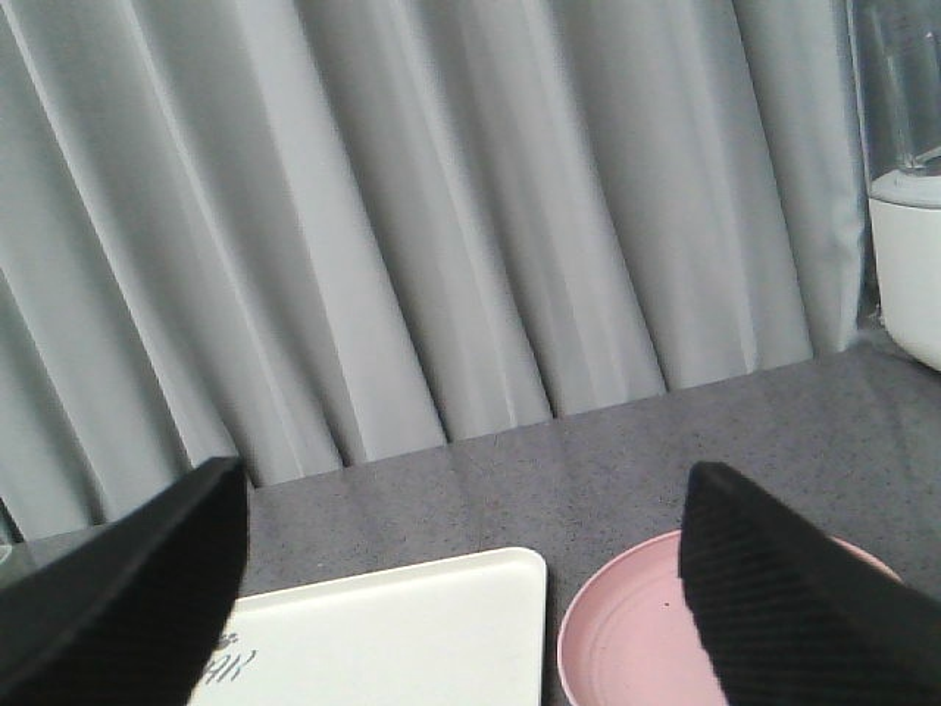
To point straight at the cream-white rectangular tray, the robot's hand shifts in its camera picture down.
To reach the cream-white rectangular tray, the hand has to go left.
Looking down the gripper's axis, the fingertips are behind the cream-white rectangular tray by 309 millimetres.
